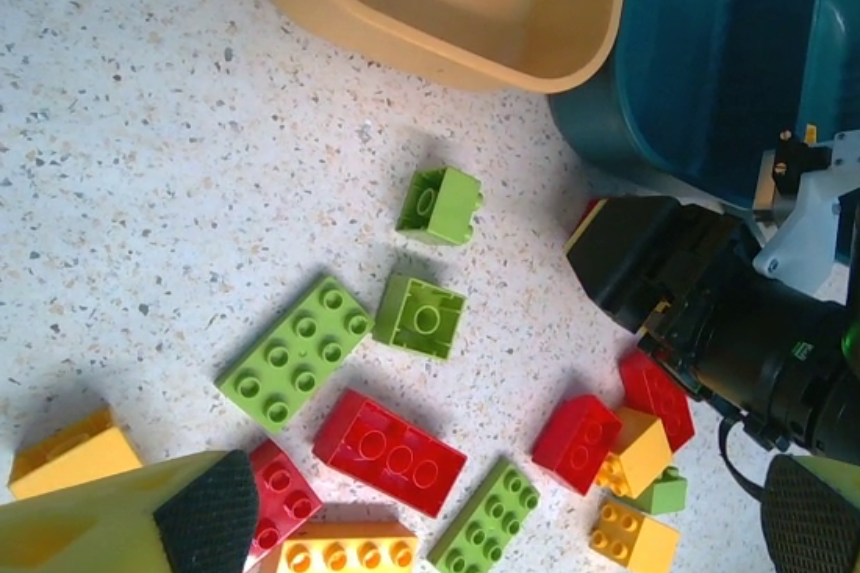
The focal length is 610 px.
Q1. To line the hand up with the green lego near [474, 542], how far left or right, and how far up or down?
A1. Just 17mm left and 194mm down.

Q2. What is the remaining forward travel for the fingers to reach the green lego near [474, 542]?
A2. 141mm more.

